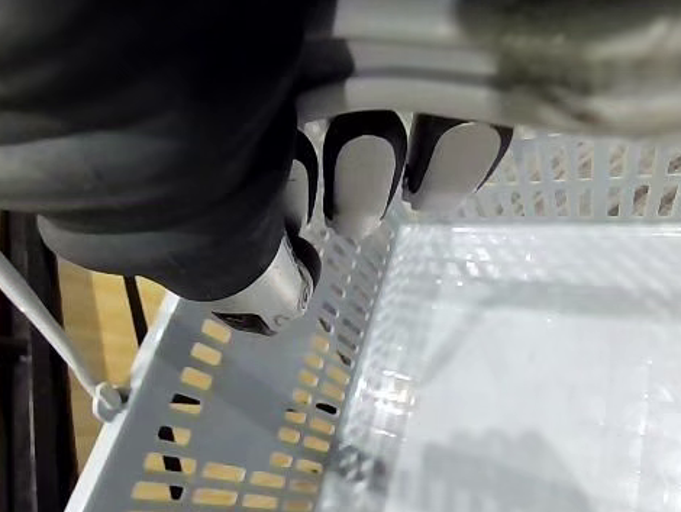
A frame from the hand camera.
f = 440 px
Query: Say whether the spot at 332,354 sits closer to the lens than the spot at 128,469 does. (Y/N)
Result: N
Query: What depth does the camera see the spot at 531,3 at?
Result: The depth is 0.061 metres.
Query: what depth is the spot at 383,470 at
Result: The depth is 0.303 metres.
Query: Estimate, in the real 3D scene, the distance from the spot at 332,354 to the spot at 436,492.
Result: The distance is about 0.111 metres.
